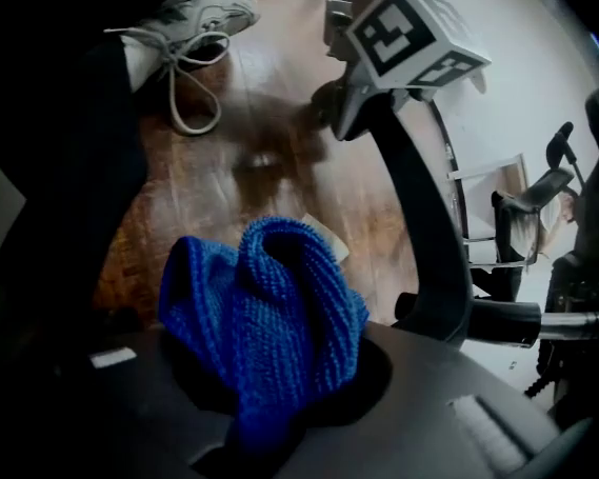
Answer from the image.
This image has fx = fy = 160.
**Question:** I want to know how far the bunched blue cloth @ 268,312 is from the camera. Use a full sentence.
**Answer:** The camera sees the bunched blue cloth @ 268,312 at a depth of 7.0 cm.

**Question:** Estimate how far from the lens the surface at 361,128 is. Use a full sentence.
**Answer:** The z-distance from the camera to the surface at 361,128 is 17.4 cm.

**Question:** Report the point-to-point distance between the surface at 291,154 and the surface at 175,146. Use a full sentence.
**Answer:** The estimated distance from the surface at 175,146 to the surface at 291,154 is 13.9 cm.

**Question:** Need the farther of the surface at 291,154 and the surface at 175,146 from the camera. Use a full sentence.
**Answer:** In this photo, of the surface at 291,154 and the surface at 175,146, the more distant one is the surface at 291,154.

**Question:** Tell me the distance from the viewpoint to the surface at 293,315. Use a full sentence.
**Answer:** The distance from the camera to the surface at 293,315 is 7.3 cm.

